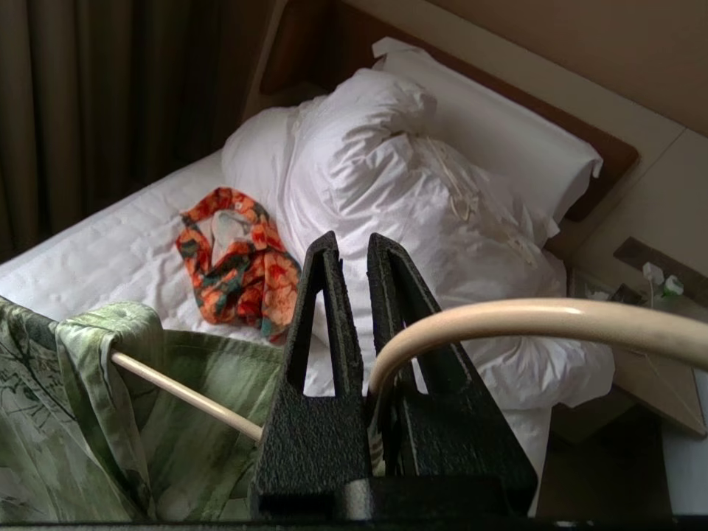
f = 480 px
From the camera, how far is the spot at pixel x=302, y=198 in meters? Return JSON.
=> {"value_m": 1.11}
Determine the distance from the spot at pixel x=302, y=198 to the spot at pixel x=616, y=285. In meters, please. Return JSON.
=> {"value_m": 1.32}
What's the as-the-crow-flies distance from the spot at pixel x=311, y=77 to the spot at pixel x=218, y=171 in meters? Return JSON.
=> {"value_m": 0.58}
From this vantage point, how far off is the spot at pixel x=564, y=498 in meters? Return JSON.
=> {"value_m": 1.79}
